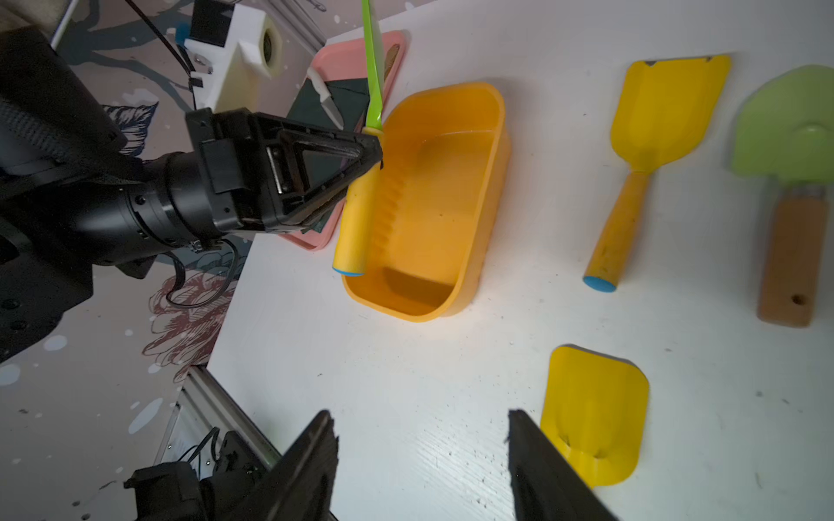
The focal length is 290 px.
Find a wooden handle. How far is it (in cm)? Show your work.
Location: (612, 250)
Edge pixels: (596, 289), (645, 172)
Apparent size = sqrt((645 - 596)**2 + (289 - 172)**2) = 127 px
Real size ~ 10.7 cm
Depth = focal length * real size / apparent size = 290 * 10.7 / 127 = 24.4 cm
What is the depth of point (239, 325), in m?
0.533
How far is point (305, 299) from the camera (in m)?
0.457
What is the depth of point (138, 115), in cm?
48.5
